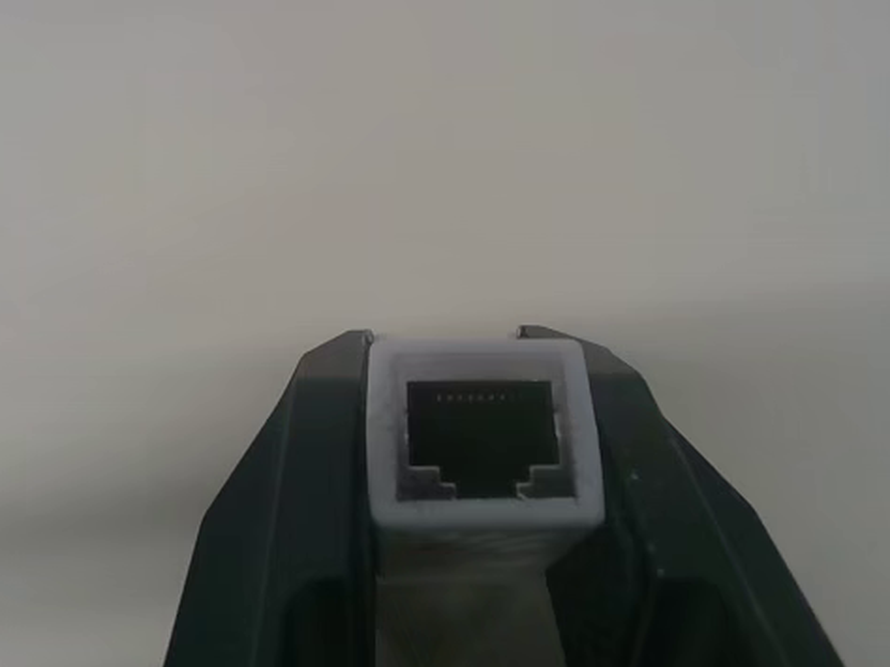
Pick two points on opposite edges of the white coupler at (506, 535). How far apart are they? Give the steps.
Real span ≈ 1.9 cm
Edge pixels: (378, 535), (583, 535)
Span in the image = 583 - 378 = 205 px
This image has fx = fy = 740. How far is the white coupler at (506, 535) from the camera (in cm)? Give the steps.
Distance from the camera = focal length × real span / span in the image = 740 × 1.9 / 205 = 6.9 cm
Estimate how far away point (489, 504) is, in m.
0.066
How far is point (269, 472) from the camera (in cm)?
6.7
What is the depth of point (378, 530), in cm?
6.7
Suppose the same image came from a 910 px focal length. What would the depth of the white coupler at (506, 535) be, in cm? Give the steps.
Distance from the camera = focal length × real span / span in the image = 910 × 1.9 / 205 = 8.4 cm
